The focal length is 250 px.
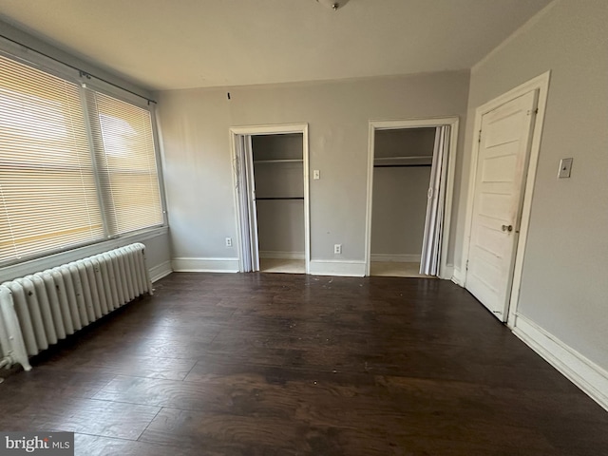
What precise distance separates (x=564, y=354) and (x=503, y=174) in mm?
1521

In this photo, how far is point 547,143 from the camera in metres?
1.92

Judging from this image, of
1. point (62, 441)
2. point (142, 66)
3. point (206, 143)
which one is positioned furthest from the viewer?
point (206, 143)

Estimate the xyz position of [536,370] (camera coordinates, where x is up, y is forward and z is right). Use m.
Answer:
(-1.00, 1.79, 1.63)

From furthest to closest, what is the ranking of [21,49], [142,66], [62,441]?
[142,66] > [21,49] > [62,441]

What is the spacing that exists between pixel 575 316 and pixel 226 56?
3534 millimetres

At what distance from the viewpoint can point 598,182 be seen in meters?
1.54

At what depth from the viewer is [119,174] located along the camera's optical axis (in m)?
2.95

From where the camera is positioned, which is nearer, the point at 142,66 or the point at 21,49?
the point at 21,49

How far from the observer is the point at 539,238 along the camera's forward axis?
2000mm

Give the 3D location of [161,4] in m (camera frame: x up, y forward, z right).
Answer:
(1.53, 1.74, -0.98)

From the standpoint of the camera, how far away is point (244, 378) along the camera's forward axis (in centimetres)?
175

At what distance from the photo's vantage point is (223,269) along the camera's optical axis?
3908 mm

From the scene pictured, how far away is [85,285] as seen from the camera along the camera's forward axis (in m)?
2.25

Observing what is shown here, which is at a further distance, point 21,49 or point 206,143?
point 206,143

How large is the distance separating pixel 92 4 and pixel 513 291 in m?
3.95

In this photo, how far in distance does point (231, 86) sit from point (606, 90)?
3.45 metres

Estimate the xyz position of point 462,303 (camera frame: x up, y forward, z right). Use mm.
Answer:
(-821, 2768, 1719)

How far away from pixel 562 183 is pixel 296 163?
318 cm

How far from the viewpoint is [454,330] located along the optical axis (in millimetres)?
2283

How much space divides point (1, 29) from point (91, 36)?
0.55 metres

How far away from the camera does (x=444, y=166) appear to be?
10.5 ft

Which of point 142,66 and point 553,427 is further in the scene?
point 142,66
